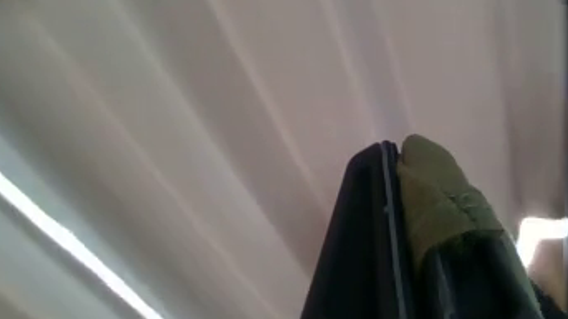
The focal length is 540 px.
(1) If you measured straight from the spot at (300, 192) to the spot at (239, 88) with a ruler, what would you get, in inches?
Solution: 7.9 inches.
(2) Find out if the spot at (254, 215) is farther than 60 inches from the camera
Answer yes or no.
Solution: No.
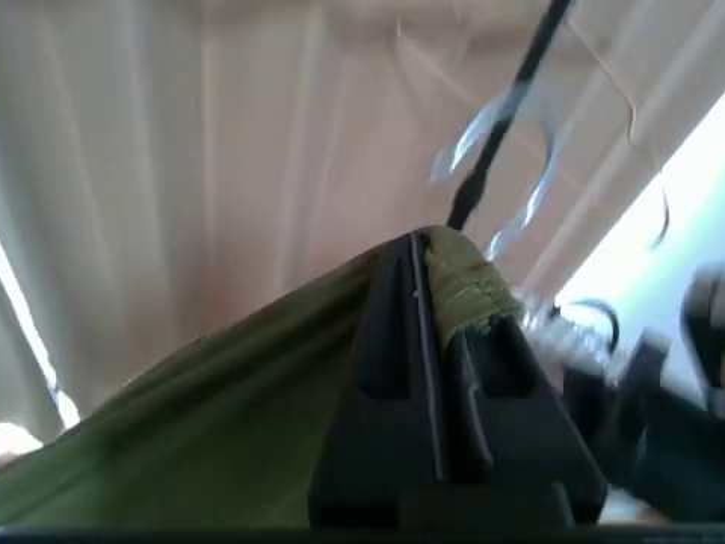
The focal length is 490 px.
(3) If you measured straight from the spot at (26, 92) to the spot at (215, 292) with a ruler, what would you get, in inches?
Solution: 18.6 inches.
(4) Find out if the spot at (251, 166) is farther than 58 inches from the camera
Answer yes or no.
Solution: No.
